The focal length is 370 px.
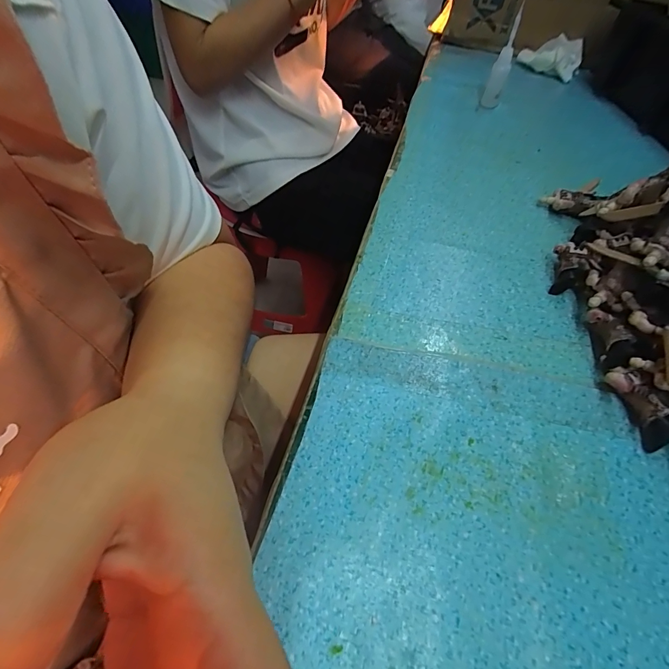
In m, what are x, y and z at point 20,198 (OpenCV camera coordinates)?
(-0.121, -0.053, 0.143)

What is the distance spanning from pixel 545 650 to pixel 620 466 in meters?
0.11

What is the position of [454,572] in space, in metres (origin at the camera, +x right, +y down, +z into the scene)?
(0.057, 0.114, 0.176)

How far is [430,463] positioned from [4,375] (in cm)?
20.7

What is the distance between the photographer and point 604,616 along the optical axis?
16.8cm

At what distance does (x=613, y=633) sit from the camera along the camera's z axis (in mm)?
164

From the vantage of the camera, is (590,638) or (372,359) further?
(372,359)

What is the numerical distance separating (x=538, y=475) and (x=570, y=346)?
107mm

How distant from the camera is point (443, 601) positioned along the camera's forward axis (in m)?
0.17

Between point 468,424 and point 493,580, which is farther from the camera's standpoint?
point 468,424

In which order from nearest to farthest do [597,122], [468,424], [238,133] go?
[468,424], [597,122], [238,133]

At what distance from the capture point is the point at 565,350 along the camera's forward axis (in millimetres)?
261

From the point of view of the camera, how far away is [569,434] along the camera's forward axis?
22.3cm

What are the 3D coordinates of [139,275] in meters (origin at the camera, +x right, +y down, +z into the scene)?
(-0.111, -0.034, 0.211)

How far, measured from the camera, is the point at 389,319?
0.27 metres

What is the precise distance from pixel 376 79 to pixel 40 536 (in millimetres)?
1370

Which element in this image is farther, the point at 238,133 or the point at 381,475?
the point at 238,133

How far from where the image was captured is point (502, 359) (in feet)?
0.83

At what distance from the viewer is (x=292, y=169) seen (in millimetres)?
611

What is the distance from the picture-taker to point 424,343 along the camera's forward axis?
261 millimetres

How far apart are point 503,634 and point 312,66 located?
82.7 centimetres

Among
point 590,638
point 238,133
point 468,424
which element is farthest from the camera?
point 238,133

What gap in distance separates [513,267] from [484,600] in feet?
0.80
